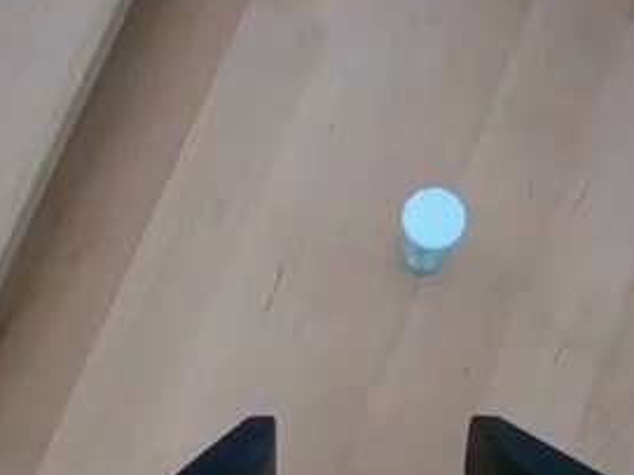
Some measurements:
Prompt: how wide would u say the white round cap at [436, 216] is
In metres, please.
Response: Just about 0.026 m.

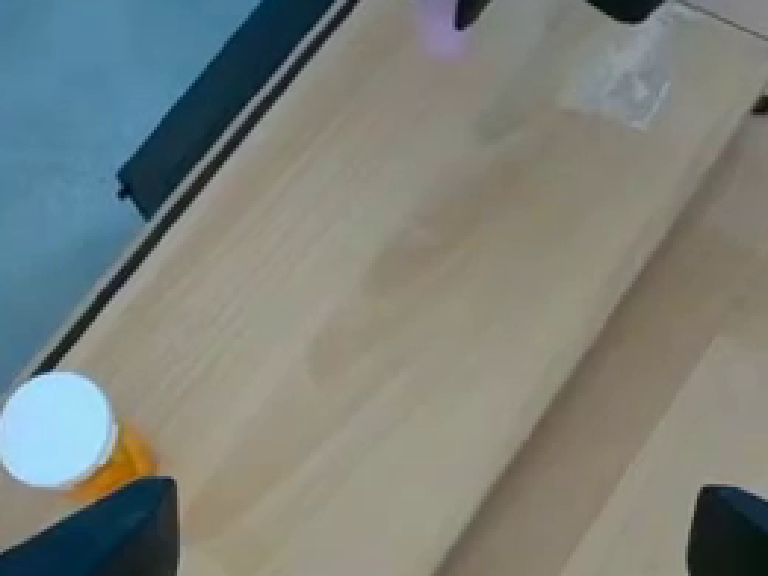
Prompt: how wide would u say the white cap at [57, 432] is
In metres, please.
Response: Just about 0.045 m.

